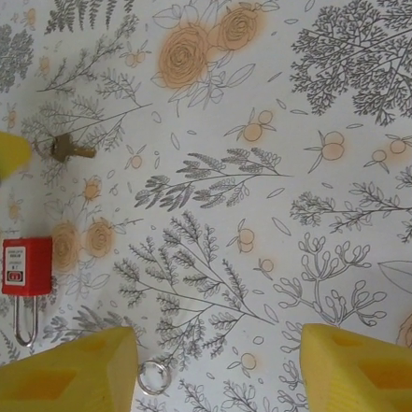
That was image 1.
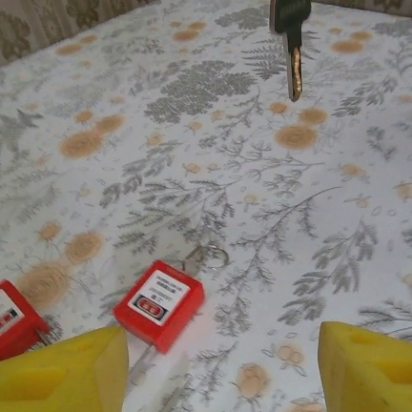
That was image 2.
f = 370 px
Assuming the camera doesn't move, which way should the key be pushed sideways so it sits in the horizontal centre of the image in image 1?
Right
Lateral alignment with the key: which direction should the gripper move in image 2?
Right
